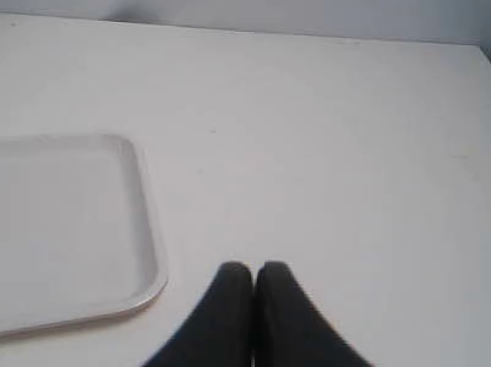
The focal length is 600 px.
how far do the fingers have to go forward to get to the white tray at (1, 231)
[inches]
Roughly 9.9 in ahead of the tips.
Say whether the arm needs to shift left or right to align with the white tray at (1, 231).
Going by the photo, left.
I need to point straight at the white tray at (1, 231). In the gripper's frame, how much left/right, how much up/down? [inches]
Go 6.1 in to the left and 4.0 in down.
